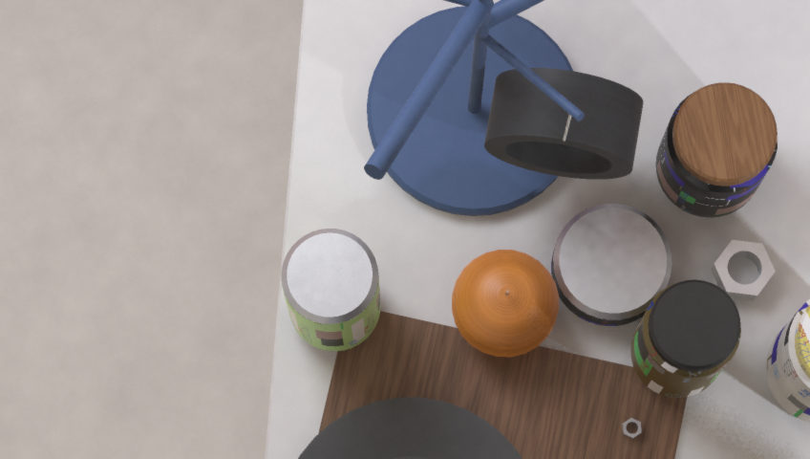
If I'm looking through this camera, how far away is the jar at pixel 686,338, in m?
1.65 m.
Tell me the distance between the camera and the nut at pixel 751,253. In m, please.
1.77 m.
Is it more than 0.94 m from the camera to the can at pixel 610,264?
Yes.
